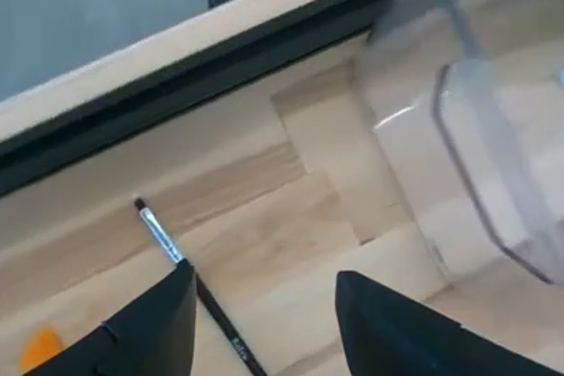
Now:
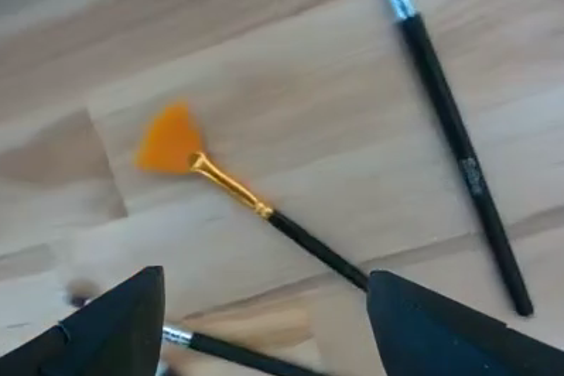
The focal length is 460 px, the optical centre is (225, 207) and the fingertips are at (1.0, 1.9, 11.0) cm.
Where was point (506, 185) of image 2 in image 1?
[264, 350]
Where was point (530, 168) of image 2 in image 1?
[275, 338]
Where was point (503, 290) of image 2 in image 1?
out of view
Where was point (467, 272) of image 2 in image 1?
out of view
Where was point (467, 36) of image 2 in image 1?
[217, 266]
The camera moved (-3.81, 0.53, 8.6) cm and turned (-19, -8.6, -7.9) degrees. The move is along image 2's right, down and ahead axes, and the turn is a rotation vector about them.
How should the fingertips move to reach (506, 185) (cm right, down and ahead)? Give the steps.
In image 1: (264, 350)
Lens distortion: small
Without the rotation = (264, 350) rotated by (19, 8.6, 7.9) degrees = (322, 203)
Disparity in x = 322 − 506 = -184 px
Pixels from centre = 322 − 225 = 97 px
Depth = (focal length × move right − pixels from centre × move ahead) / disparity = (460 × (-3.81) − 97 × 8.6) / (-184) = (-1752.6 − 834.2) / (-184) = -2586.8 / (-184) = 14.1 cm
Right of the camera ≈ 8.8 cm
Down from the camera ≈ -0.7 cm
From the fingertips = (right, down, depth) − fingertips = (8.8, -0.7, 14.1) − (1.0, 1.9, 11.0) = (7.8, -2.6, 3.1) cm
Between the fingers? no
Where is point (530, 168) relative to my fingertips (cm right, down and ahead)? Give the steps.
In image 1: (275, 338)
Lens distortion: small
Without the rotation = (275, 338) rotated by (19, 8.6, 7.9) degrees = (336, 194)
Disparity in x = 336 − 530 = -194 px
Pixels from centre = 336 − 225 = 111 px
Depth = (focal length × move right − pixels from centre × move ahead) / disparity = (460 × (-3.81) − 111 × 8.6) / (-194) = (-1752.6 − 954.6) / (-194) = -2707.2 / (-194) = 14.0 cm
Right of the camera = (x − centre x) × depth / focal length = (530 − 225) × 14.0 / 460 = 9.3 cm
Down from the camera = (y − centre y) × depth / focal length = (168 − 207) × 14.0 / 460 = -1.2 cm
From the fingertips = (right, down, depth) − fingertips = (9.3, -1.2, 14.0) − (1.0, 1.9, 11.0) = (8.3, -3.1, 3.0) cm
Between the fingers? no
